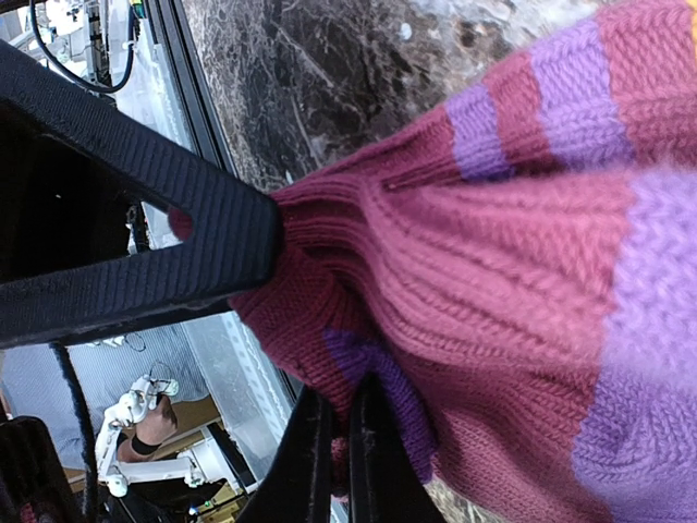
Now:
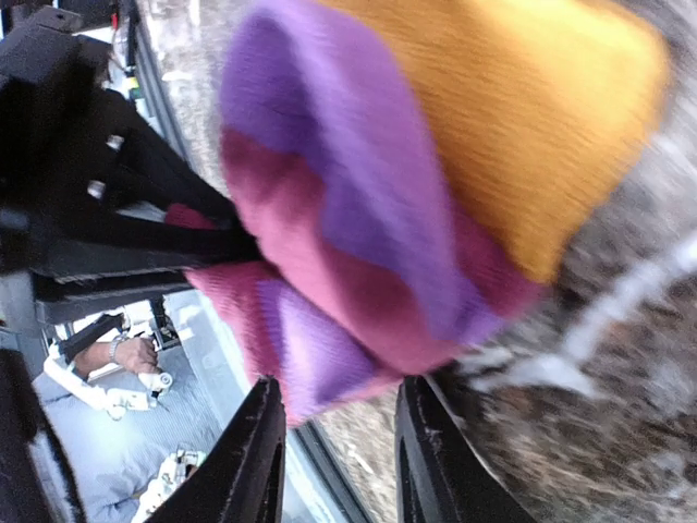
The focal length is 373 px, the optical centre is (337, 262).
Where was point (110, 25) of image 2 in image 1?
out of view
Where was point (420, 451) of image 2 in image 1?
on the gripper
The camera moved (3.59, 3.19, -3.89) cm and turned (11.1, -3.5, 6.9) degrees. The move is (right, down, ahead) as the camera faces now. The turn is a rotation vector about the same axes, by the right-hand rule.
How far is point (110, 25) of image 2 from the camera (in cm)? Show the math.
Same point in image 1: out of view, so can't triangulate
Depth ~ 29.8 cm
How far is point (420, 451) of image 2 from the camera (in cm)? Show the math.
Same point in image 1: it moves with the camera, so can't triangulate
Depth ~ 5.8 cm
